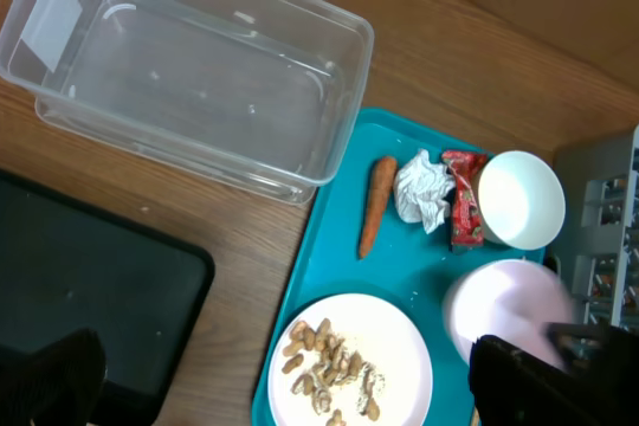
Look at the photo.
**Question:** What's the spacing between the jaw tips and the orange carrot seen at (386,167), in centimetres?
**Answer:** 38.4cm.

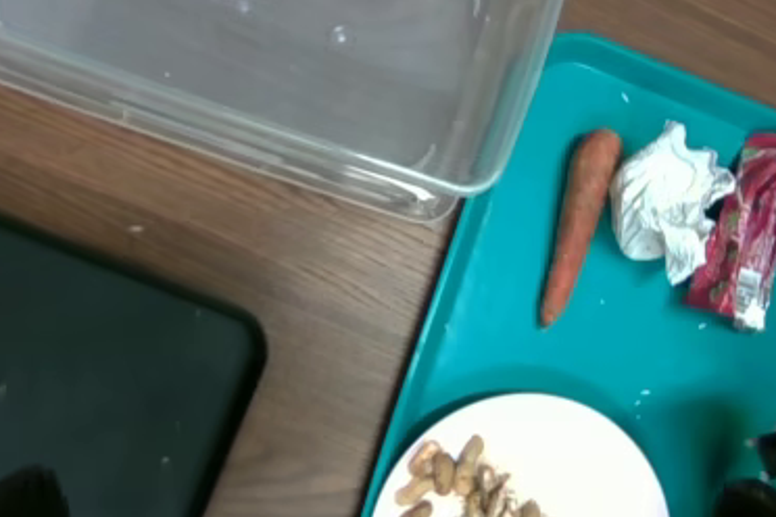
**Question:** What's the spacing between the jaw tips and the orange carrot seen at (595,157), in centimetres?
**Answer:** 35.2cm.

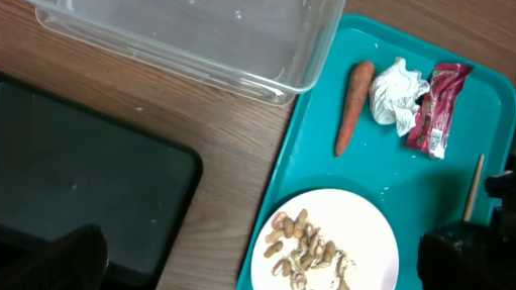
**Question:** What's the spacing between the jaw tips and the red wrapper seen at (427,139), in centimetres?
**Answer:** 38.9cm.

